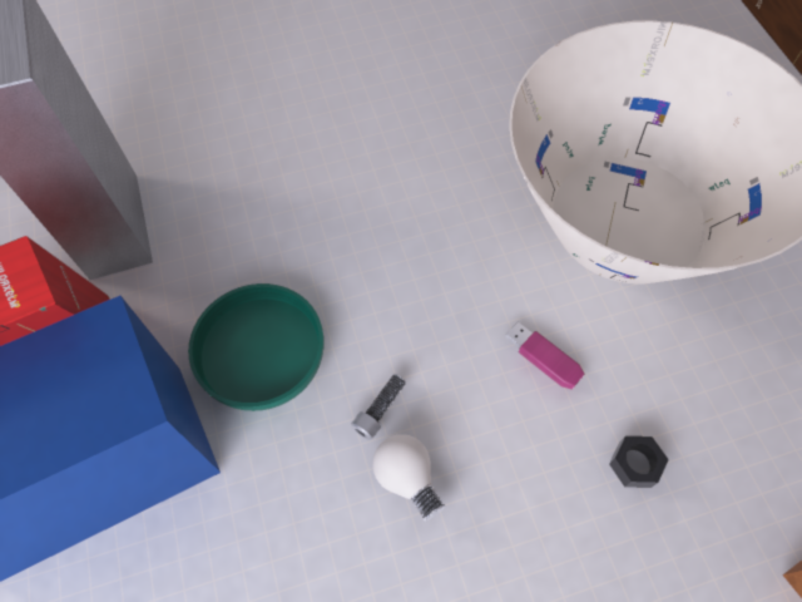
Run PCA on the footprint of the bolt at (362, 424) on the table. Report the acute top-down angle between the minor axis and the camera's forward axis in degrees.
56
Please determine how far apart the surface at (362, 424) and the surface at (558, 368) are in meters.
0.121
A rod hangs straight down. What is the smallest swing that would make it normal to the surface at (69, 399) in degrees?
0
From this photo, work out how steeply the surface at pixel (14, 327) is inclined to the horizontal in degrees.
73
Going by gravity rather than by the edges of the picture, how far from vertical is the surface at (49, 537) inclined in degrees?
0
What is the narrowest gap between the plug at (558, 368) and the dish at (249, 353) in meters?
0.112
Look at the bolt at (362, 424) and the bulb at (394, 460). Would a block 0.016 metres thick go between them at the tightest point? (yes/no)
no
